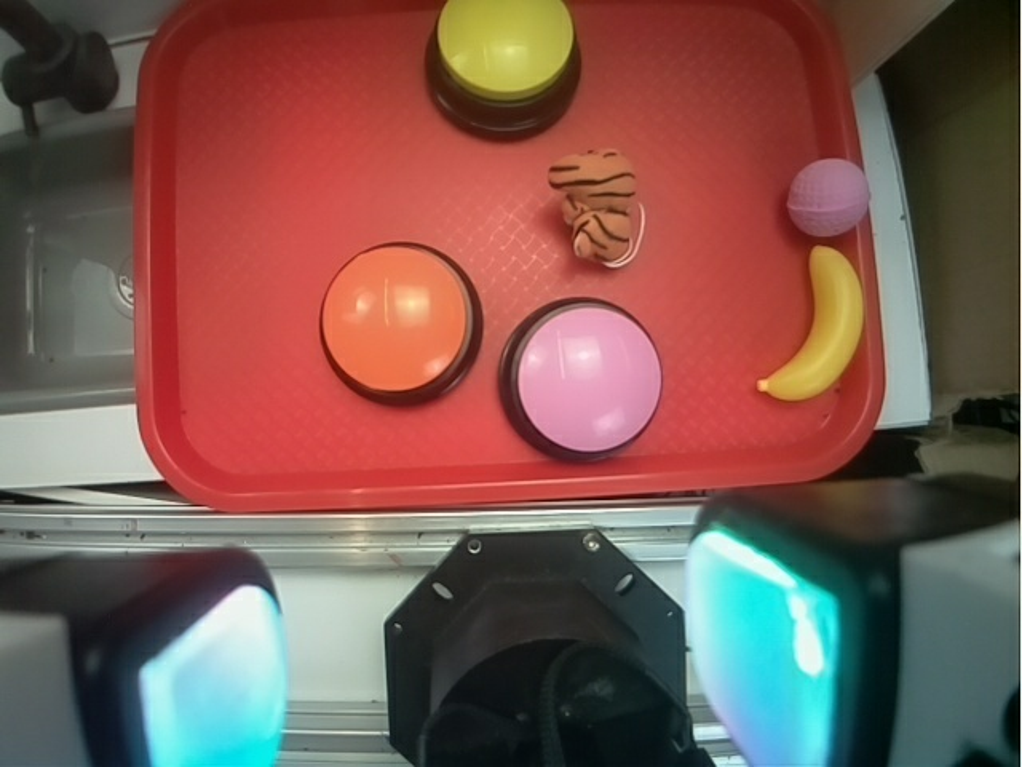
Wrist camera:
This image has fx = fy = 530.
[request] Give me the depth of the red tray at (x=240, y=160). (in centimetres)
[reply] Looks like 29.3cm.
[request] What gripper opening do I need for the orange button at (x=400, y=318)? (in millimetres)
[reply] I'd put it at 80mm.
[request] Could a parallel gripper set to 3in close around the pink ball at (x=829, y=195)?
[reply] yes
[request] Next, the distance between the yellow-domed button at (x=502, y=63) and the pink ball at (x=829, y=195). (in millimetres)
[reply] Best guess: 181mm.
